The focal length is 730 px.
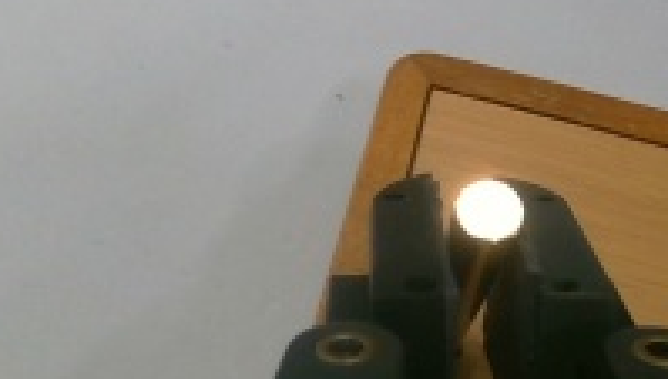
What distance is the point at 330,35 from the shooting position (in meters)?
0.20

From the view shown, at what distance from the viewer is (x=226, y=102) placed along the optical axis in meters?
0.18

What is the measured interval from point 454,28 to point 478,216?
4.40 inches

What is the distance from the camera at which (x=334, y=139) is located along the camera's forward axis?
0.18 metres

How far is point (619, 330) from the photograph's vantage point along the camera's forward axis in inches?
3.17

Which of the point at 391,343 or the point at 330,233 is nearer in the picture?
the point at 391,343

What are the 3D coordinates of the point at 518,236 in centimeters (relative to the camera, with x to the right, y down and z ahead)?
(2.5, 0.6, 9.6)

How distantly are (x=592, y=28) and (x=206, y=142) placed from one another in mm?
112

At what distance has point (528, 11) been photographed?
0.21 meters

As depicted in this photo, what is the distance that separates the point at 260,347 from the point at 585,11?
135mm

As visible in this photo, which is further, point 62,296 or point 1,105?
point 1,105

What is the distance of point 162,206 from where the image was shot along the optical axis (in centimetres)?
16.5

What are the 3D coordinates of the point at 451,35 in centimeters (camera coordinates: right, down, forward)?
(3.2, -4.2, 20.0)

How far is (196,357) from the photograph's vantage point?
145mm

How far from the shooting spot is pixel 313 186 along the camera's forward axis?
0.558 ft

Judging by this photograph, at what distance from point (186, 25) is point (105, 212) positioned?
5.9 centimetres

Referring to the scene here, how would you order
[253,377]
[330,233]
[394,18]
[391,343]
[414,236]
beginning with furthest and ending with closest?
[394,18] → [330,233] → [253,377] → [414,236] → [391,343]
